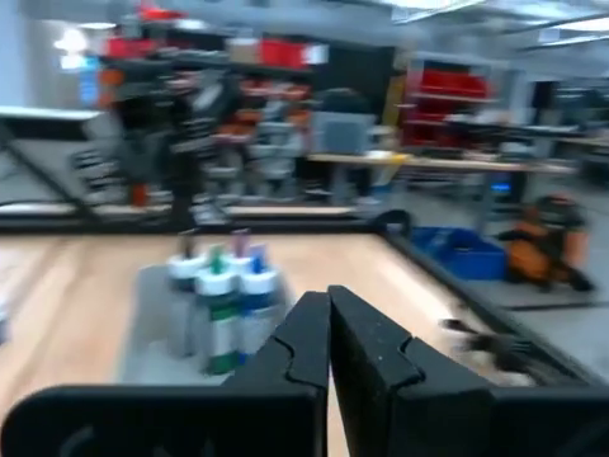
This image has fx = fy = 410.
Please report the distance between the lens and the surface at (217, 47). -> 2.10 m
please estimate depth for the surface at (293, 269) -> 0.61 m
I'd like the distance from the camera to the surface at (586, 135). -> 4.24 m
What's the distance from my viewpoint to the surface at (424, 202)? -> 4.21 m
